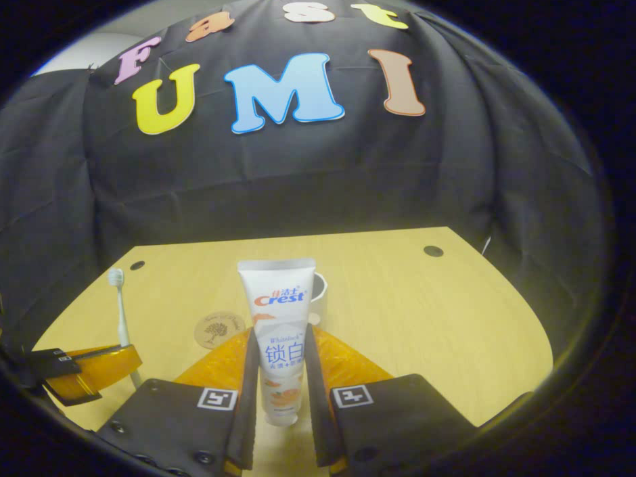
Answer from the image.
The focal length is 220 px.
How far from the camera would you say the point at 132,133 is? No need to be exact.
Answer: 534 mm
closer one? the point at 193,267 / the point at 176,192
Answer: the point at 193,267
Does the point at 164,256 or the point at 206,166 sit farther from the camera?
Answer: the point at 206,166
